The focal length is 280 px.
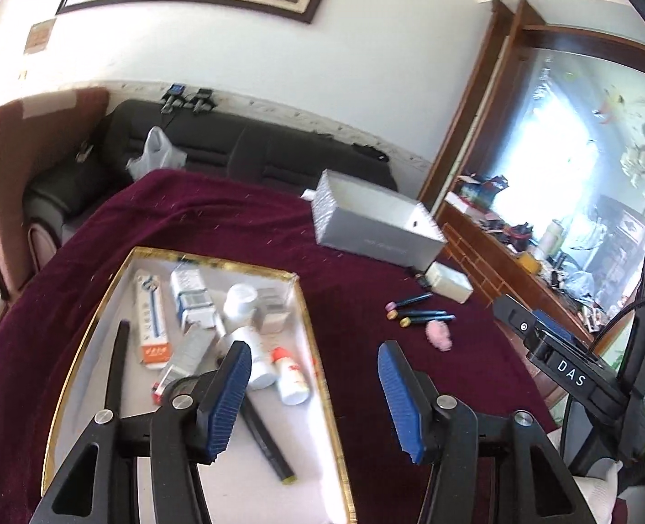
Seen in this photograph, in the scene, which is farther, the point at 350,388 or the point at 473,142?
the point at 473,142

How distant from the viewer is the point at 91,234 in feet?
1.050

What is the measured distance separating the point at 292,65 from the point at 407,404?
5.915ft

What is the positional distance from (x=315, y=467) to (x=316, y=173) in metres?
1.509

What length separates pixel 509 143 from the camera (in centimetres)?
133.6

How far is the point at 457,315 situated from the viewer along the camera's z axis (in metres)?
0.549

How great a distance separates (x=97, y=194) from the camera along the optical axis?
96.7cm

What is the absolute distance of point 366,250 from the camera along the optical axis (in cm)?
59.9

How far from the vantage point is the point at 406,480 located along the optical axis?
21.2 centimetres

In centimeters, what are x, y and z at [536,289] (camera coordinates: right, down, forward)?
(86.5, 9.5, 88.3)

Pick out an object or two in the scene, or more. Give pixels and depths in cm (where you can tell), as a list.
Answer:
- black pen (267, 442): 19.6 cm
- dark sofa (242, 141): 135.8 cm
- gold-rimmed white tray (331, 417)
- small white box (450, 280): 58.9 cm
- open grey box (379, 223): 55.1 cm
- pink puff (438, 335): 41.6 cm

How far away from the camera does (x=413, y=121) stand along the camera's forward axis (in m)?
1.719

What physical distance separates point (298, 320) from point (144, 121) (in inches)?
58.26

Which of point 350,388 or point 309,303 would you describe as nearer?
point 350,388

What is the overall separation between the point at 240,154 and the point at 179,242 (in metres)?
1.122

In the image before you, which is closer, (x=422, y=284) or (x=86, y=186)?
(x=422, y=284)

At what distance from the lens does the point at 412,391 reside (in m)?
0.078

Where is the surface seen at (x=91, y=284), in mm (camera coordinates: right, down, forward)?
(-282, 24, 256)
